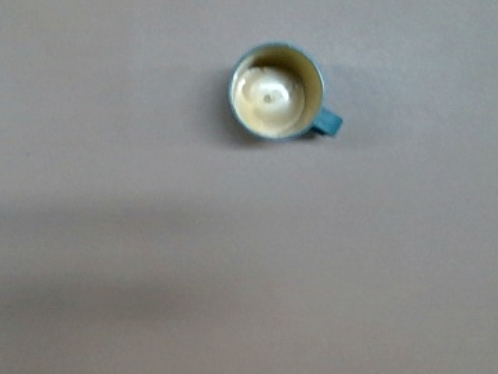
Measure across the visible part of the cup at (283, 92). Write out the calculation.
Physical size ≈ 9.2 cm
Opposite edges: (279, 43), (288, 138)
Apparent size = √((288 − 279)² + (138 − 43)²) = 95 px
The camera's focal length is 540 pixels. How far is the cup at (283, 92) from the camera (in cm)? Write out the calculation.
Depth = focal length × physical size ÷ apparent size = 540 × 9.2 ÷ 95 = 52.3 cm
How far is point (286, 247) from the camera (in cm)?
57.2
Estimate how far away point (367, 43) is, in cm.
53.3
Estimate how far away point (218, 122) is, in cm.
55.3
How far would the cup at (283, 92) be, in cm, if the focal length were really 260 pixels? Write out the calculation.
Depth = focal length × physical size ÷ apparent size = 260 × 9.2 ÷ 95 = 25.2 cm
